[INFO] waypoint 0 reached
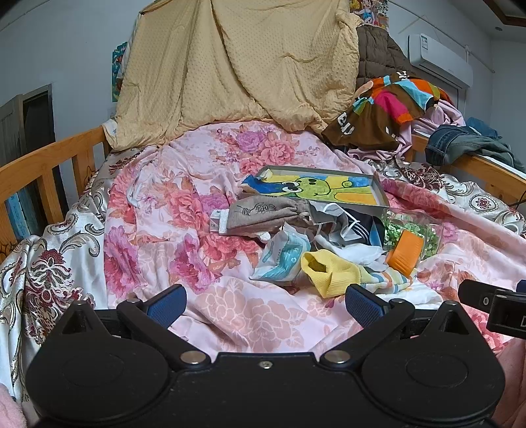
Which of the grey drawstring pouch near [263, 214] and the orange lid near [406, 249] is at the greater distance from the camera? grey drawstring pouch
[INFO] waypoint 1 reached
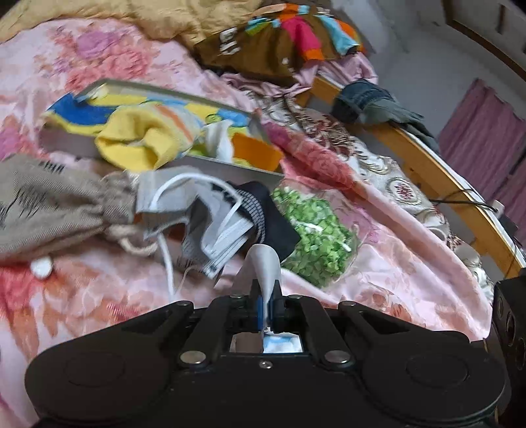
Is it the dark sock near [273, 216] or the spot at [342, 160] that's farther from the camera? spot at [342, 160]
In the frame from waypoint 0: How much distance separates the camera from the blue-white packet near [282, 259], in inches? 12.6
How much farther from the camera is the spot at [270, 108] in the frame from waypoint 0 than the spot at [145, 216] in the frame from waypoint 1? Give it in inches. 32.9
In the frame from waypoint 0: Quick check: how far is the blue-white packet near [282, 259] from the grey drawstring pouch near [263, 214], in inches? 4.7
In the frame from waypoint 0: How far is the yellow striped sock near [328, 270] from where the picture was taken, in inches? 12.4
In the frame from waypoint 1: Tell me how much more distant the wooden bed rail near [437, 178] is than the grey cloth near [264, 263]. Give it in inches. 13.5
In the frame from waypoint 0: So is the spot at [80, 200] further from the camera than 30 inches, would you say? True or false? false
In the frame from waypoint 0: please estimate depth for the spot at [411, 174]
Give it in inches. 25.4
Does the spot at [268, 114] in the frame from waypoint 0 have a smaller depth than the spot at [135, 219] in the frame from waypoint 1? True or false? false
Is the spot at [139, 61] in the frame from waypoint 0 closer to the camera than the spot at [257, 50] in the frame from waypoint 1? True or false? false
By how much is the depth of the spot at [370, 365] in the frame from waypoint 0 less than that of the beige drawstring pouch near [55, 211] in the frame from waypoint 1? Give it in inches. 2.5
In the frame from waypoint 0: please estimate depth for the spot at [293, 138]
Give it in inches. 38.4
